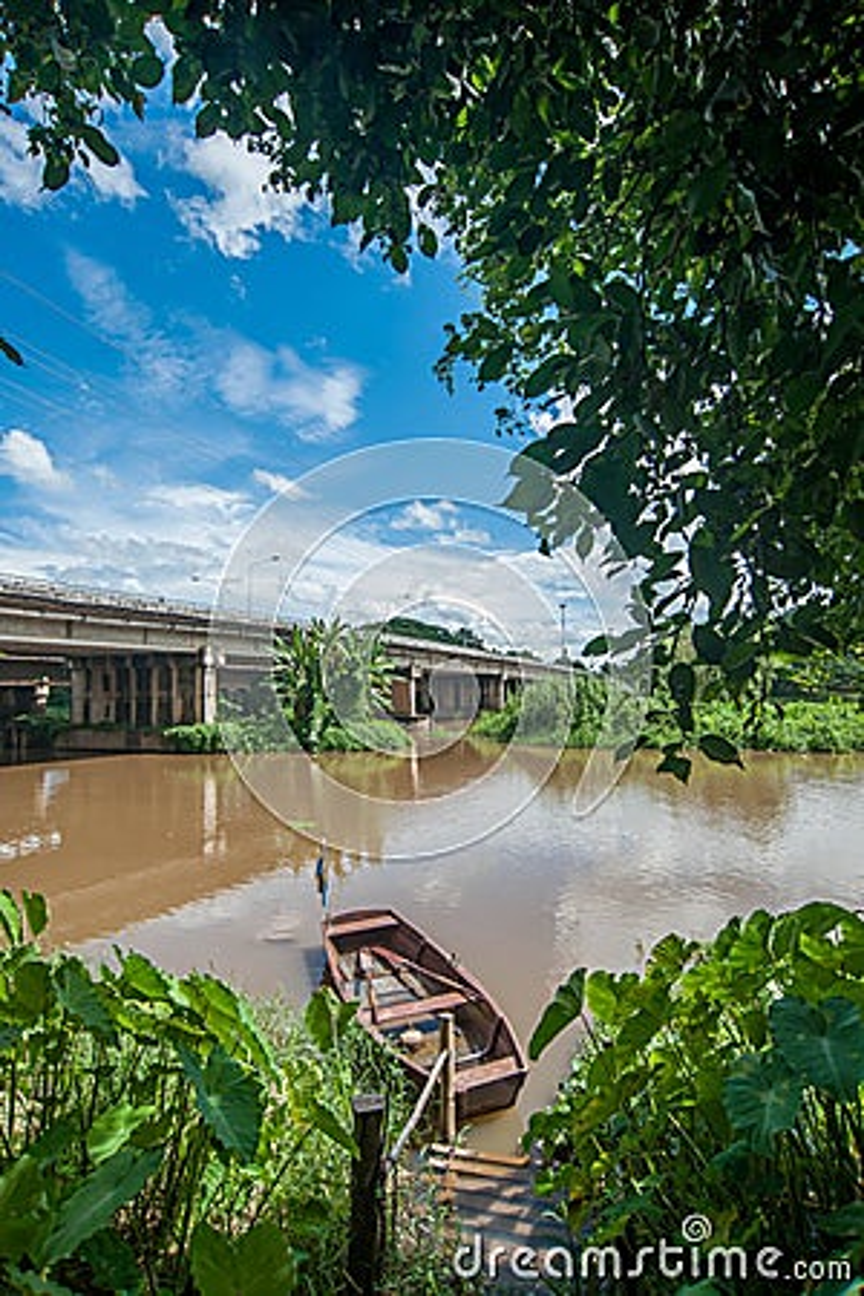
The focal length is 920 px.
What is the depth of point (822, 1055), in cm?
269.1
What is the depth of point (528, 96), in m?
2.830
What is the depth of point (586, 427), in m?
2.670
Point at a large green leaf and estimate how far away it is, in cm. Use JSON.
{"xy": [96, 1202], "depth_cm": 257.8}
